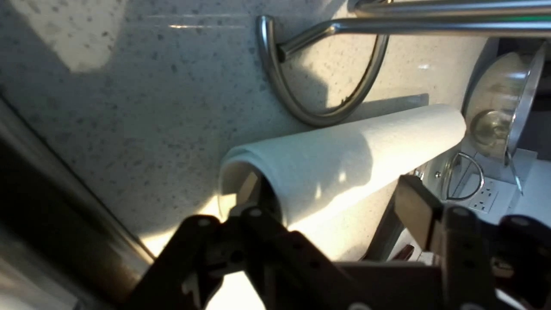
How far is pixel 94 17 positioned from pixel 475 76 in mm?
554

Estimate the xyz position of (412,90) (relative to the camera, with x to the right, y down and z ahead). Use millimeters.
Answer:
(139, -68, 327)

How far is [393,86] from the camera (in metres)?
0.290

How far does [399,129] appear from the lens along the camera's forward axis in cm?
22.5

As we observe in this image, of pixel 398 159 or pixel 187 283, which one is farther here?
pixel 398 159

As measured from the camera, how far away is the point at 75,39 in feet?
0.336

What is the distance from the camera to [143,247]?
0.459ft

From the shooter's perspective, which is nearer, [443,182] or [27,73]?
[27,73]

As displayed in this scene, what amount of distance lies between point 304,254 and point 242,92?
0.095 m

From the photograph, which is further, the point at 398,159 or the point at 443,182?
the point at 443,182

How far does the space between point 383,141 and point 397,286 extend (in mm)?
130

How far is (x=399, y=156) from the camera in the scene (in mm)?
212

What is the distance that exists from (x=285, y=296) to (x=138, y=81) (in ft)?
0.306

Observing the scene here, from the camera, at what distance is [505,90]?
17.33 inches

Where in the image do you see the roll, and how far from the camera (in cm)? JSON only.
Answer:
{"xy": [327, 155], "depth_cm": 16.4}

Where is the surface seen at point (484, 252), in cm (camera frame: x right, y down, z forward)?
(6.0, 2.8, 9.2)

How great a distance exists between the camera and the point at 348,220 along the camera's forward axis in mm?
294

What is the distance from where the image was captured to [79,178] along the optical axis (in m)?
0.115

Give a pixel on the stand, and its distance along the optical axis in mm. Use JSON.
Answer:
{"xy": [321, 119], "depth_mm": 205}
